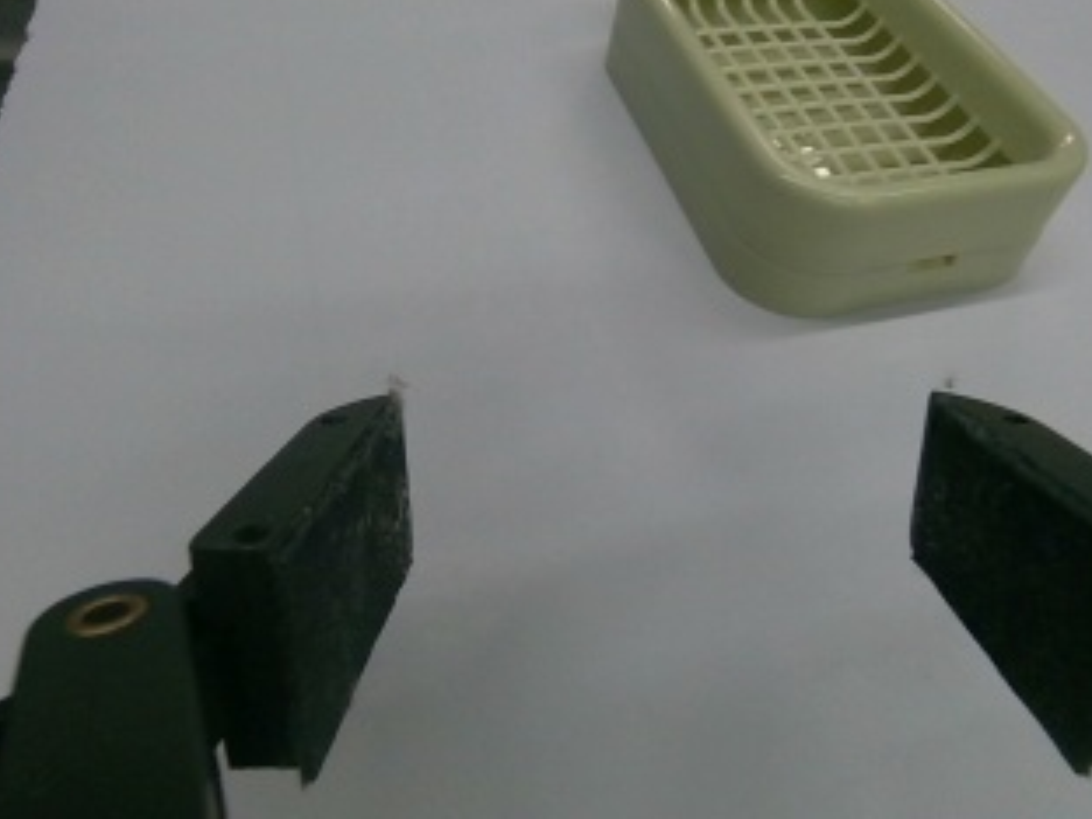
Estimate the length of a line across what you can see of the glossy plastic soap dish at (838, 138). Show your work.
Actual size ~ 10.3 cm
Edge pixels: (649, 148), (1086, 148)
Size in the image = 1086 - 649 = 437 px
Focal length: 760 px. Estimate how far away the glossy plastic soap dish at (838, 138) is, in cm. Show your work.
Distance = focal length * actual size / size in the image = 760 * 10.3 / 437 = 17.9 cm
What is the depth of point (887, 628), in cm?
13.4
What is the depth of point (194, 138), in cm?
19.5
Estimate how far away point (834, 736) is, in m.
0.123
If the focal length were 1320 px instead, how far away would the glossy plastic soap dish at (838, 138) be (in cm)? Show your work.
Distance = focal length * actual size / size in the image = 1320 * 10.3 / 437 = 31.1 cm
